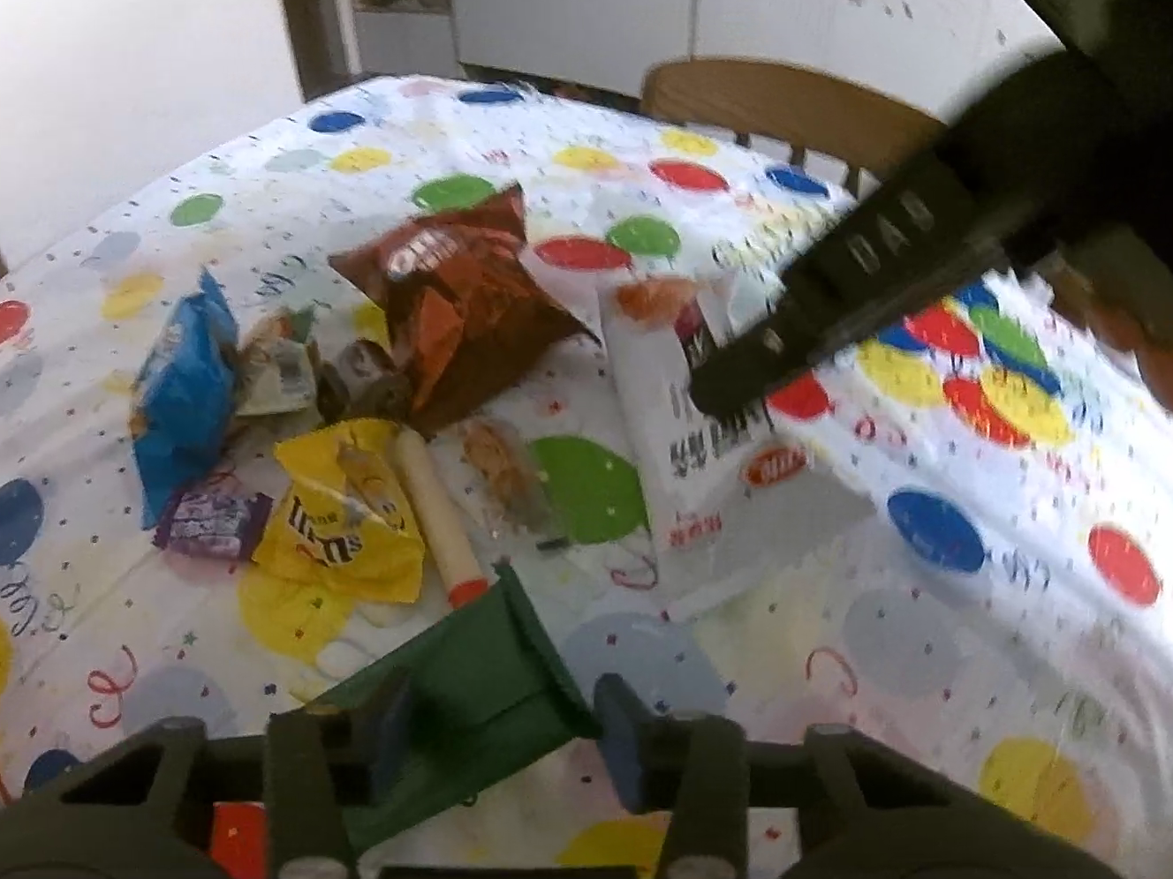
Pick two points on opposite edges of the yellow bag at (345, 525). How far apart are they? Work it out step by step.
Physical size ≈ 5.7 cm
Edge pixels: (333, 590), (367, 419)
Apparent size = sqrt((367 - 333)^2 + (590 - 419)^2) = 174 px
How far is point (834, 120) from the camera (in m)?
0.442
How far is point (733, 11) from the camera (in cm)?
134.4
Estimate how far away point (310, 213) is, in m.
0.347
